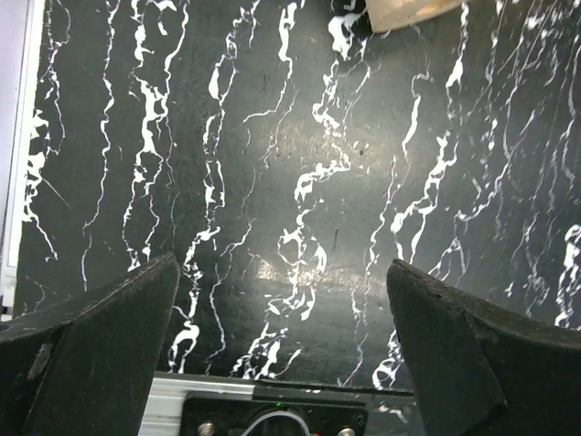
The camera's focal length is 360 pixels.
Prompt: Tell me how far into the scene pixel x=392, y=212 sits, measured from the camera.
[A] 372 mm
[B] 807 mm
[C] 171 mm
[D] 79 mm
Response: [A]

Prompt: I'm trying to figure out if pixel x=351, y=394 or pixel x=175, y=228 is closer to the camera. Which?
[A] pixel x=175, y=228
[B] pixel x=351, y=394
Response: [A]

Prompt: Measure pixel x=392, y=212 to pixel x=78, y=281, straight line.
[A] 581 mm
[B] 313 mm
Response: [B]

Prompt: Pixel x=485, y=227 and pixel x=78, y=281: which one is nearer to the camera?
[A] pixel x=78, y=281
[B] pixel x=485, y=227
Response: [A]

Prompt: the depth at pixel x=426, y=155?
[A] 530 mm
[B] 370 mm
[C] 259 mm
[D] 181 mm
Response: [B]

